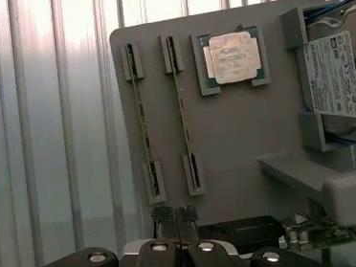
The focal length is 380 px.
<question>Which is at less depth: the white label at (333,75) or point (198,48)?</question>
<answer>white label at (333,75)</answer>
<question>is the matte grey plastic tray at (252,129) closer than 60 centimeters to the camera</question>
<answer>yes</answer>
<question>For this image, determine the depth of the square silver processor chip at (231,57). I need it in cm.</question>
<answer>33.8</answer>
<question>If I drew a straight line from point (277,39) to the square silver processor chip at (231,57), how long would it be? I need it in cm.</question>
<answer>5.2</answer>
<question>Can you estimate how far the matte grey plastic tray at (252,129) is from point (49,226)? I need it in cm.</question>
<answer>21.3</answer>
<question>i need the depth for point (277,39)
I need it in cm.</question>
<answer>35.4</answer>
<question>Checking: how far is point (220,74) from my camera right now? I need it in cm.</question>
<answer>33.8</answer>
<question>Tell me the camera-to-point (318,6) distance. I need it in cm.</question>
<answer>31.7</answer>
